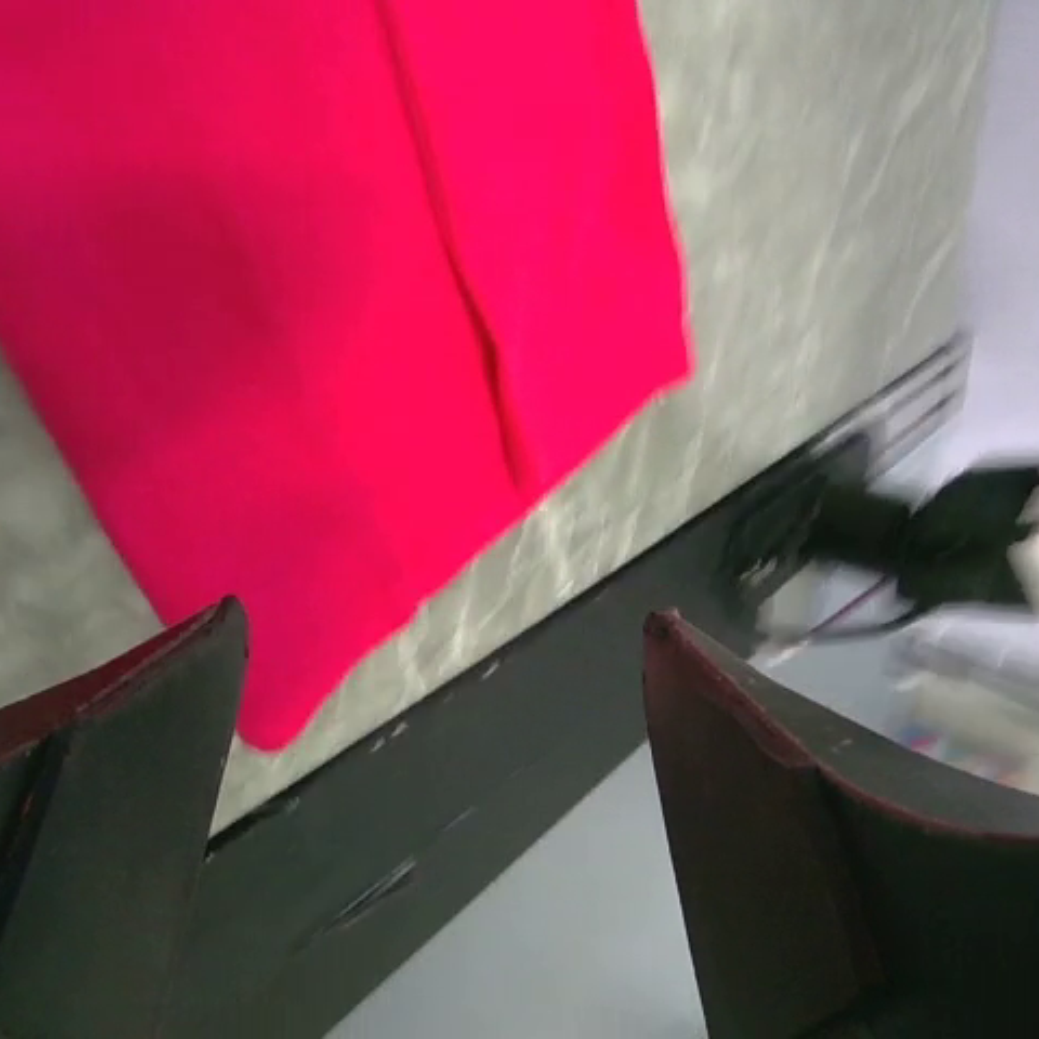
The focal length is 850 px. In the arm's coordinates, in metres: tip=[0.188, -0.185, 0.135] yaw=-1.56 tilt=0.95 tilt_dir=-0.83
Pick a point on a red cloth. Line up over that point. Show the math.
Red cloth: pixel (321, 269)
Where the gripper would land: (132, 491)
Error right in the image: about 0.065 m
Error up in the image: about 0.057 m
Image right, in the arm's axes = (cos(yaw), sin(yaw)) = (cos(-1.56), sin(-1.56)) = (0.011, -1.000)
Image up, in the arm's axes = (-sin(yaw), cos(yaw)) = (1.000, 0.011)
Move = error right * image right + error up * image up = 0.065 * (0.011, -1.000) + 0.057 * (1.000, 0.011) = (0.058, -0.064) m
New position = tip + move = (0.188, -0.185) + (0.058, -0.064) = (0.246, -0.249) m
Distance to move = sqrt(0.058^2 + (-0.064)^2) = 0.086 m
Already lined up (within 0.02 m)? 0.086 >= 0.02, so no
